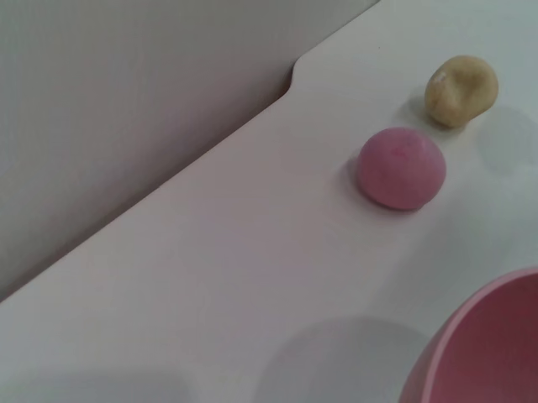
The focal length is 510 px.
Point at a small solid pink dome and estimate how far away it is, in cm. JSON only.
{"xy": [400, 164], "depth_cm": 36.8}
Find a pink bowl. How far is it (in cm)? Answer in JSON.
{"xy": [498, 354], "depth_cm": 25.6}
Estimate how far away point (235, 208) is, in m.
0.378
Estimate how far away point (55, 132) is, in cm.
30.6
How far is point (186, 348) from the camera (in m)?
0.308
